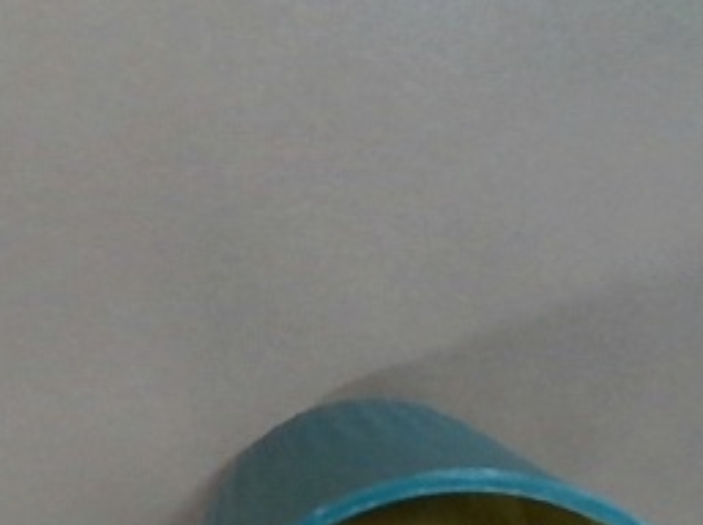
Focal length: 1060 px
The distance between the lens and the spot at (x=444, y=165) is 243 mm.
The distance between the lens and the spot at (x=236, y=449) is 247 mm.
The distance between the lens and the spot at (x=510, y=381) is 248 mm.
The distance between the lens and the spot at (x=283, y=370) is 246 mm.
The distance between the lens and the spot at (x=315, y=97) is 241 mm.
The distance between the lens and the spot at (x=67, y=66) is 238 mm.
